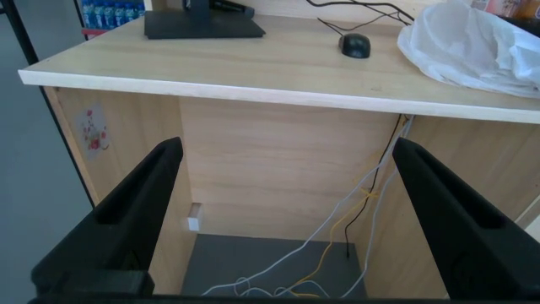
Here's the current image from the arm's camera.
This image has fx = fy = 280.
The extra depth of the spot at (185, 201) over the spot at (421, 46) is sixty-two centimetres.
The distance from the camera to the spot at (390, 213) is ninety-nine centimetres.
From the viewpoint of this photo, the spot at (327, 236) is one hundred thirty centimetres away.
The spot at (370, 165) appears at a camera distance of one hundred four centimetres.
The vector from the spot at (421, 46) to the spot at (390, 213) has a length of sixty-seven centimetres.
